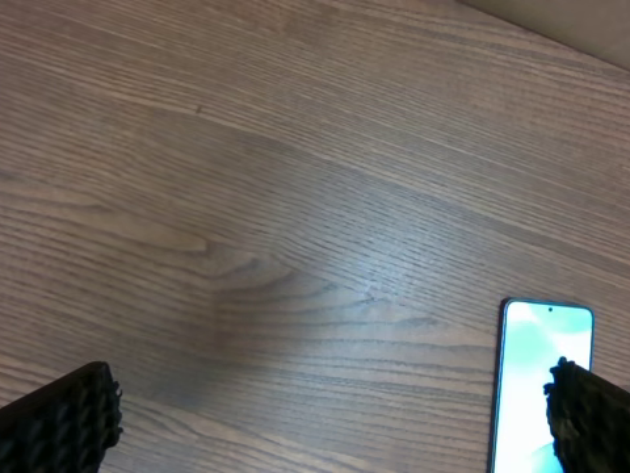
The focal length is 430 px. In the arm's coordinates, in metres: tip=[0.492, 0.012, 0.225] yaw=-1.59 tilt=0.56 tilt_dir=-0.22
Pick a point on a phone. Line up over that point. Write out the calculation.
Phone: at (545, 327)
Where the gripper would land: (282, 307)
Gap right in the picture ≈ 0.204 m
Gap up in the picture ≈ -0.016 m
Picture right, in the arm's axes = (cos(yaw), sin(yaw)) = (cos(-1.59), sin(-1.59)) = (-0.019, -1.000)
Picture up, in the arm's axes = (-sin(yaw), cos(yaw)) = (1.000, -0.019)
Move = gap right × picture right + gap up × picture up = 0.204 × (-0.019, -1.000) + (-0.016) × (1.000, -0.019) = (-0.020, -0.204) m
Target = tip + move = (0.492, 0.012) + (-0.020, -0.204) = (0.472, -0.192) m
Length of the move = √((-0.020)² + (-0.204)²) = 0.205 m
Lined up before moving (within 0.02 m)? 0.205 ≥ 0.02, so no
